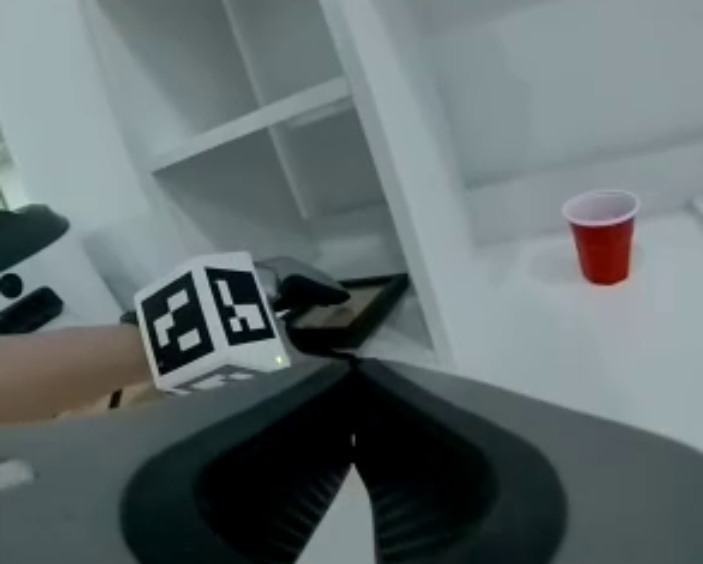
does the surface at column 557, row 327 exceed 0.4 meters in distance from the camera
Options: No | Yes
No
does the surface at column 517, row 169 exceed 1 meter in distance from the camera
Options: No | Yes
No
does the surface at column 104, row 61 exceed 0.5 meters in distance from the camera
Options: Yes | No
No
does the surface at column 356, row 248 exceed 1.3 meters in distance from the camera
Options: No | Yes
No
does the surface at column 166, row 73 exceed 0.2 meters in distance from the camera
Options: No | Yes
Yes
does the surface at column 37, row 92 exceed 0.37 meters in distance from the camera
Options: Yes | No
Yes
